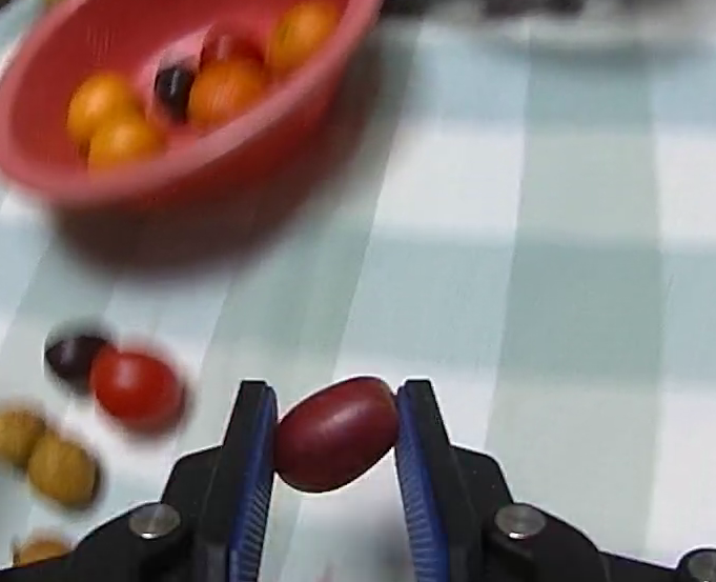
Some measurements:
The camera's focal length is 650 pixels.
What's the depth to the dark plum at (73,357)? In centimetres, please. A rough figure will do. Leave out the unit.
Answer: 22
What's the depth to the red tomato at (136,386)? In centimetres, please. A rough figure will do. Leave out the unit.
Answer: 20
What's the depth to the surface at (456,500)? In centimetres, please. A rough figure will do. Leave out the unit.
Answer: 9
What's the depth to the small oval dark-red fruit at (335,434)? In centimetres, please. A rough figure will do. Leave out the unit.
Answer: 12
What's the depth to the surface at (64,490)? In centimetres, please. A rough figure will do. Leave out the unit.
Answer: 20
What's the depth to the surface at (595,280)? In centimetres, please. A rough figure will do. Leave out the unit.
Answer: 21
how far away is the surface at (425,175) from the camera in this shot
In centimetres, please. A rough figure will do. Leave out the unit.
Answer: 25
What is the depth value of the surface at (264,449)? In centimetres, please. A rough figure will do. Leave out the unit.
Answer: 11
